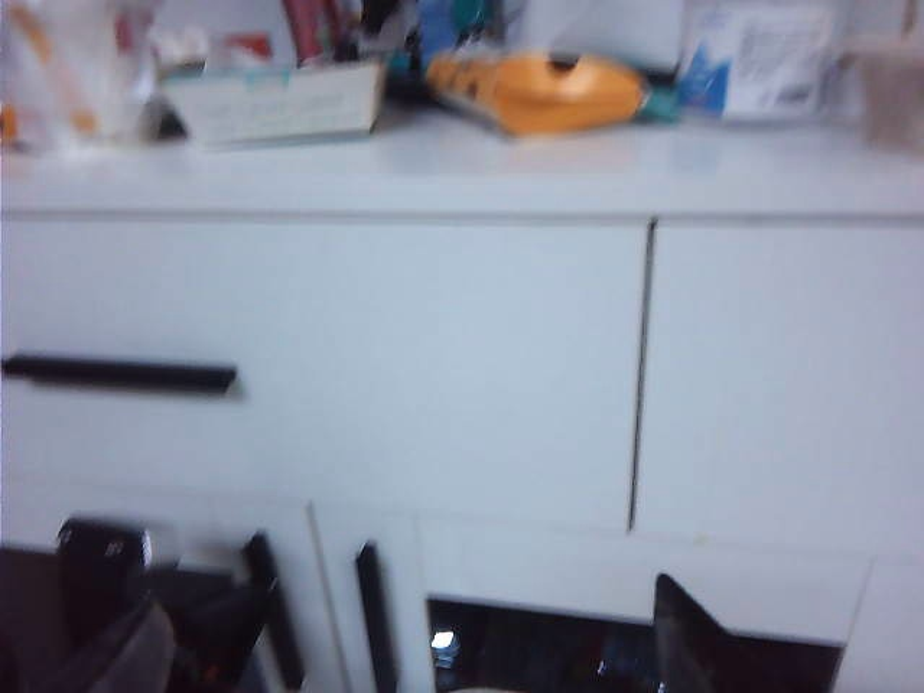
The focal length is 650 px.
The axial distance from the jaws to the handle at pixel (46, 368) is 24.6 cm.
Laterally, the handle at pixel (46, 368) lies away from the gripper tips by 23.8 cm to the left.
